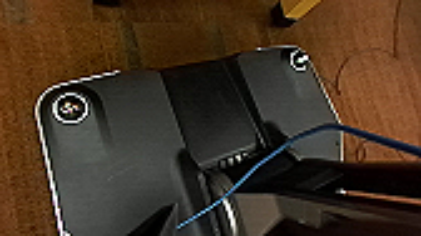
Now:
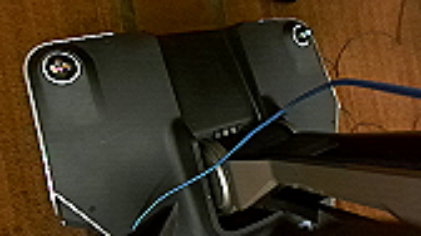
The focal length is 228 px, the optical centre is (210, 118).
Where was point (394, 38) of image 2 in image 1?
[391, 54]
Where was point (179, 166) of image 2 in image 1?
[186, 198]
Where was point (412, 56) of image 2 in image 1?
[411, 69]
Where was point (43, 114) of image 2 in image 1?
[53, 153]
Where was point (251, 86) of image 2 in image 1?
[254, 114]
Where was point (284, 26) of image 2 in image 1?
[281, 53]
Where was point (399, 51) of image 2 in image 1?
[398, 66]
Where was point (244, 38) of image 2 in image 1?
[243, 68]
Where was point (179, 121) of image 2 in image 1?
[184, 153]
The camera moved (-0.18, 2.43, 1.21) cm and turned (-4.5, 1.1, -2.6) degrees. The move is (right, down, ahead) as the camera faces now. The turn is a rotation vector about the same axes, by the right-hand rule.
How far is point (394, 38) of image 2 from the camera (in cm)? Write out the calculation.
Match in image 1: (391, 54)
Lens distortion: small
With the camera's turn undone = (391, 54) rotated by (4.5, -1.1, 2.6) degrees = (391, 44)
Shift in y = 44 - 38 = 6 px, too small to triangulate
Depth by eye: about 127.9 cm
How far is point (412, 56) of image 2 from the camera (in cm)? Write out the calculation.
Match in image 1: (411, 69)
Lens distortion: small
With the camera's turn undone = (411, 69) rotated by (4.5, -1.1, 2.6) degrees = (409, 60)
Shift in y = 60 - 56 = 4 px, too small to triangulate
Depth by eye: about 133.8 cm
